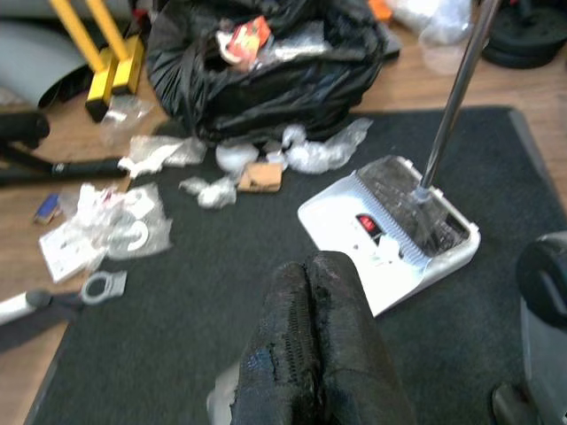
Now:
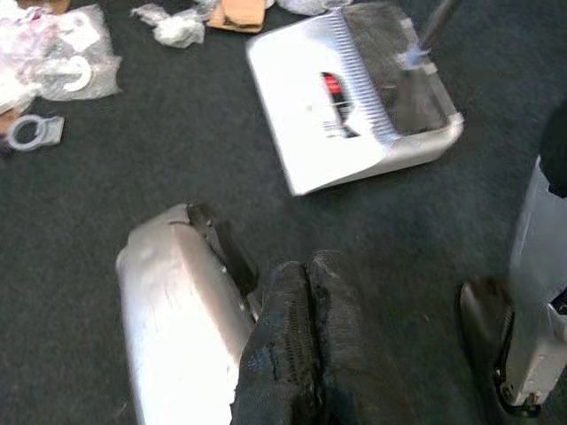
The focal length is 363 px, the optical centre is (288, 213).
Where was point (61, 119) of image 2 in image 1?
[125, 273]
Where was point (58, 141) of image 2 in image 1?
[121, 293]
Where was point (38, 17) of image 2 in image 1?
[109, 196]
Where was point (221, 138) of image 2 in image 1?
[256, 277]
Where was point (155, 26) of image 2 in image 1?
[198, 193]
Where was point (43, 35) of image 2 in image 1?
[113, 209]
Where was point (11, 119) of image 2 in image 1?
[83, 277]
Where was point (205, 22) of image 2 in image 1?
[236, 186]
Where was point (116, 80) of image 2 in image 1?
[168, 237]
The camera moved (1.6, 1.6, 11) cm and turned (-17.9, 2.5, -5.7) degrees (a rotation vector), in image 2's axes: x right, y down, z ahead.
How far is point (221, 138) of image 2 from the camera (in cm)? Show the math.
Same point in image 1: (256, 277)
Lens distortion: small
Without the rotation = (256, 277) rotated by (17.9, -2.5, 5.7) degrees = (240, 159)
Shift in y = 159 - 138 = 21 px
Pixels from centre = 159 - 213 = -54 px
Depth = (focal length * move down - pixels from centre * move ahead) / shift = (363 * 1.6 - (-54) * 11) / 21 = (580.8 - (-594)) / 21 = 1174.8 / 21 = 55.9 cm
